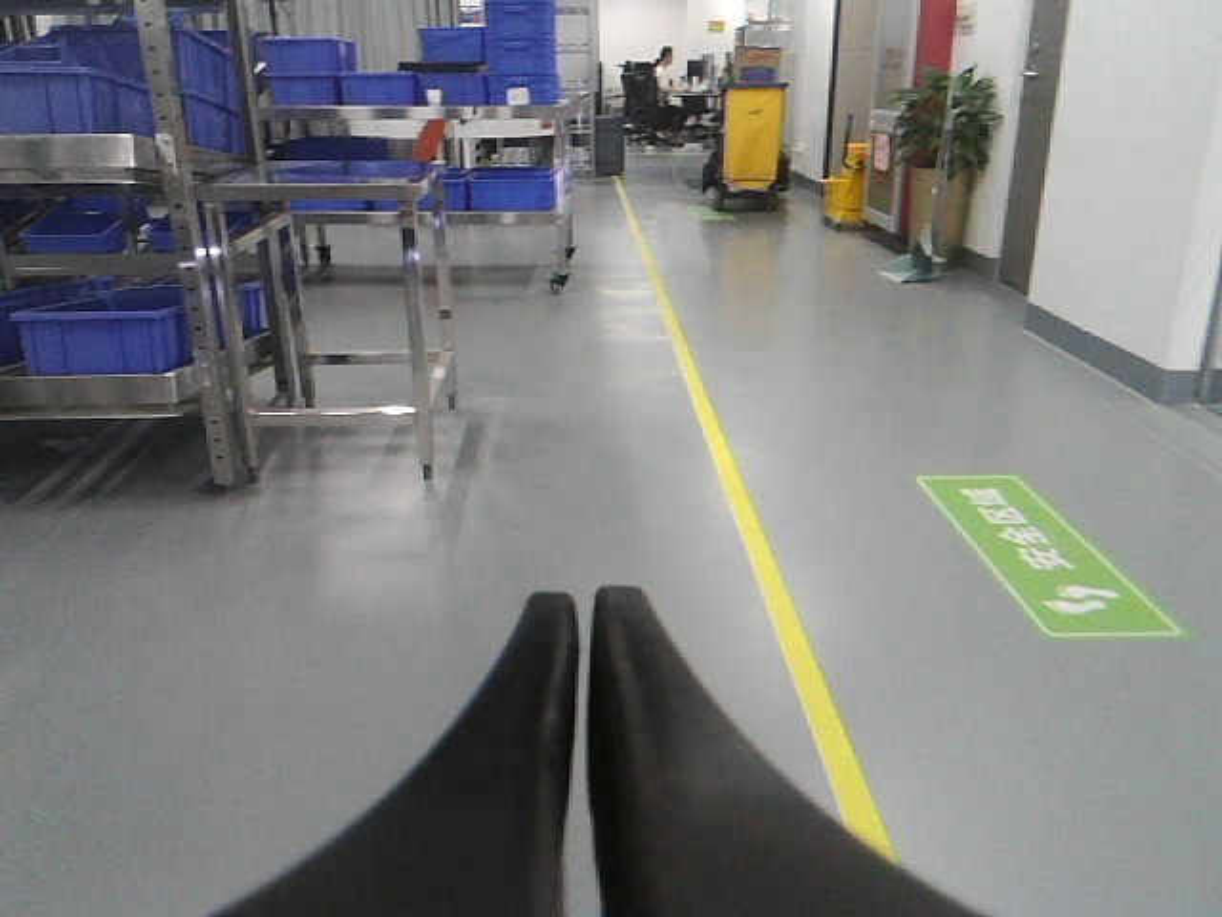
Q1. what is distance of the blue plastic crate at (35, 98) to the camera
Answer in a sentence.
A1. Its depth is about 2.039 m.

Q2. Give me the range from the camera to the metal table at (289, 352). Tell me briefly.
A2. Somewhere near 2.981 m.

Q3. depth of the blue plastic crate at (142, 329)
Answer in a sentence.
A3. The blue plastic crate at (142, 329) sits about 2.228 m away.

